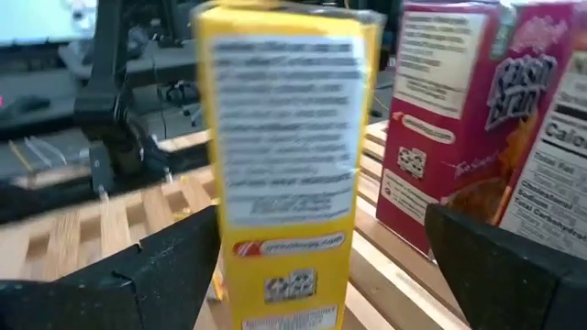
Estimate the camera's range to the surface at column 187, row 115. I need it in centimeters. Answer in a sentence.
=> The surface at column 187, row 115 is at a depth of 320.2 centimeters.
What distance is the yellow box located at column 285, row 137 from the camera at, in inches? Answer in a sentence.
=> The estimated depth of the yellow box located at column 285, row 137 from the camera is 3.0 inches.
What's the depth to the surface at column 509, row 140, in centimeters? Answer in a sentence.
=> Relative to the camera, the surface at column 509, row 140 sits at a depth of 13.4 centimeters.
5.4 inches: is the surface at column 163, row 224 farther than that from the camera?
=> yes
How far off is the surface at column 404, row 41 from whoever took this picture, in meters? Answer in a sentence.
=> The estimated depth of the surface at column 404, row 41 from the camera is 0.130 meters.
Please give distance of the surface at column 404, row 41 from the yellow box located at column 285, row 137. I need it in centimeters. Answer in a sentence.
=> The surface at column 404, row 41 and the yellow box located at column 285, row 137 sit about 8.8 centimeters from each other.
